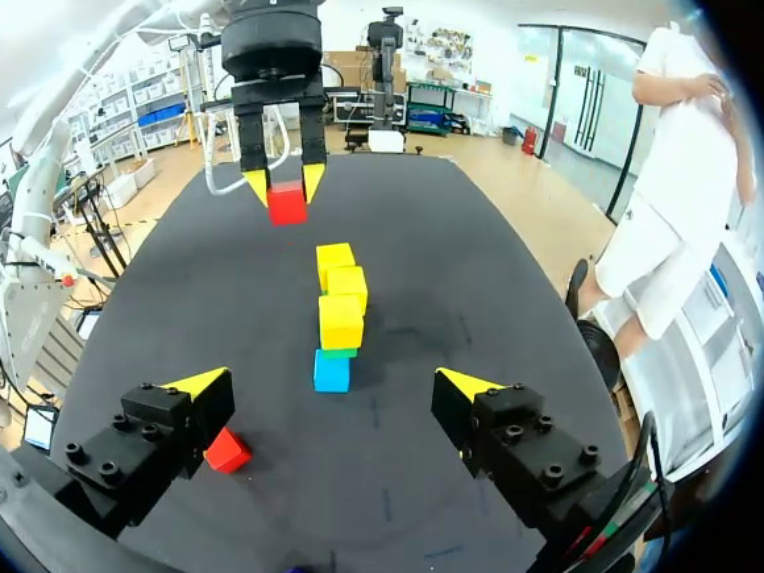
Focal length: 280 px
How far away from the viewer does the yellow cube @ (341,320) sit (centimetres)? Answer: Around 19.3 centimetres.
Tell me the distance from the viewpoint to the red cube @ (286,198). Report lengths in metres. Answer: Around 0.225 metres.
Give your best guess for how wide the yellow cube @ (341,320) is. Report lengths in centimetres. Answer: Around 3.0 centimetres.
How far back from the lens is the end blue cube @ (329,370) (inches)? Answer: Around 9.0 inches.
